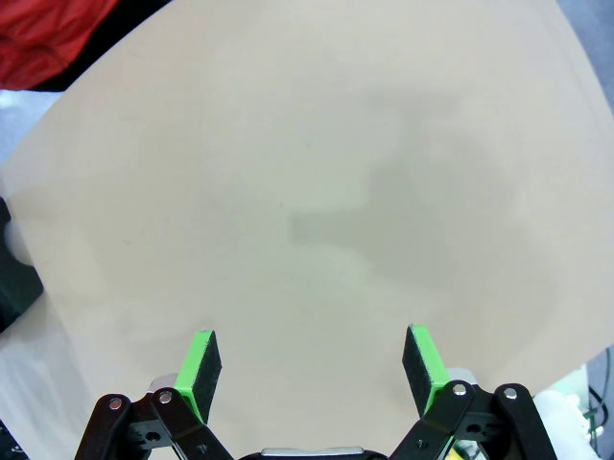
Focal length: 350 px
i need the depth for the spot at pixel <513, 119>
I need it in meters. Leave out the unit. 0.279
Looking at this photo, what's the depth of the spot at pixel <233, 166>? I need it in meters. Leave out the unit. 0.321
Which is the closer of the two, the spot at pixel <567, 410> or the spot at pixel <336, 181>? spot at pixel <336, 181>
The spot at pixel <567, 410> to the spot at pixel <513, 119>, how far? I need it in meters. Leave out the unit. 0.466
